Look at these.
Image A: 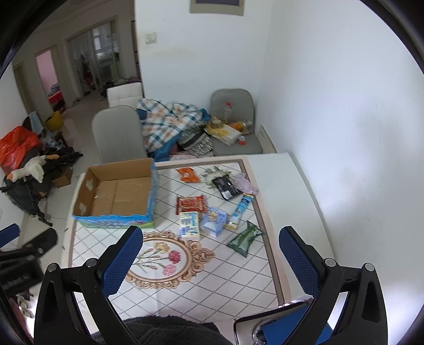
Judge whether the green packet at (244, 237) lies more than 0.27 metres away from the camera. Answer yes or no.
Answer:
Yes.
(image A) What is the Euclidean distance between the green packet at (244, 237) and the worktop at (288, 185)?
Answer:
Approx. 0.338 metres.
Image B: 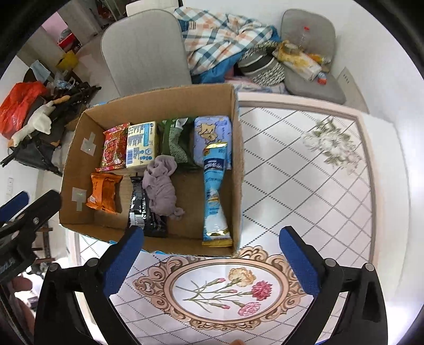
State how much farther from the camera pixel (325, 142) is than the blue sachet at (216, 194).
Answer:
Approx. 0.067 metres.
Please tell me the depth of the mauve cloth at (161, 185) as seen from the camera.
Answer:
Approx. 0.241 metres.
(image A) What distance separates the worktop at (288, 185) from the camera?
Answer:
Approx. 0.669 metres.
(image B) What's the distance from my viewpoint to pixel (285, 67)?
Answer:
Approx. 0.656 metres.
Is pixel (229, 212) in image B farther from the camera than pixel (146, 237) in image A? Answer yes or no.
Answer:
No.
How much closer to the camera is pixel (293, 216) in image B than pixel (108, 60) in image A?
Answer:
2.249 metres.
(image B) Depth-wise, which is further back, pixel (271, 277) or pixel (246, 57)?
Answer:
Pixel (246, 57).
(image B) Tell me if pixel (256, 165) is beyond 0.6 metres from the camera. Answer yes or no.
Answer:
No.
